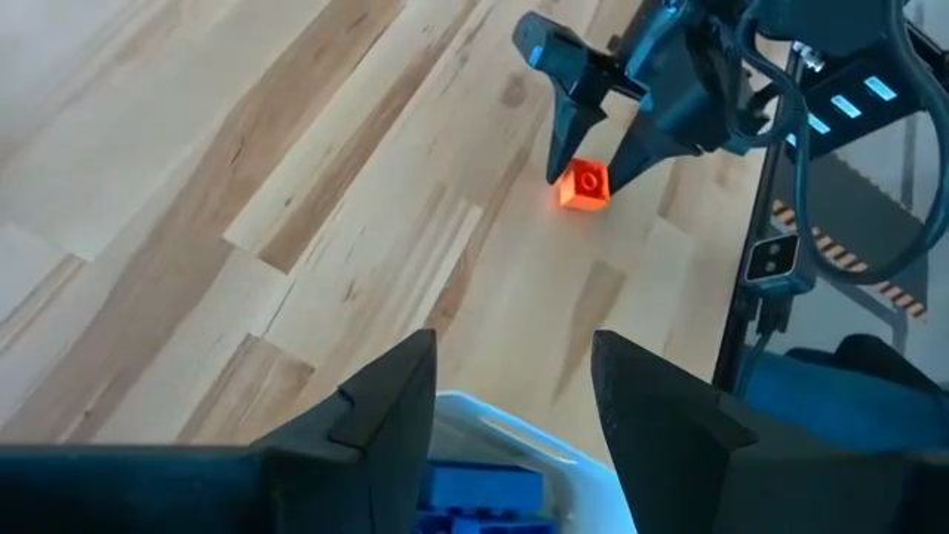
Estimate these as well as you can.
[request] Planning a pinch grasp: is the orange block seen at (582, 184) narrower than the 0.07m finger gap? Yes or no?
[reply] yes
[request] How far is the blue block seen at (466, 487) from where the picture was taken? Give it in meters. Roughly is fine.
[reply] about 0.26m
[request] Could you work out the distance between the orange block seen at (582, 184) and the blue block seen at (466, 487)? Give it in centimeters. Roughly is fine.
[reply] about 23cm
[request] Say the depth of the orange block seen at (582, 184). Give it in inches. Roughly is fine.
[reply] about 14in
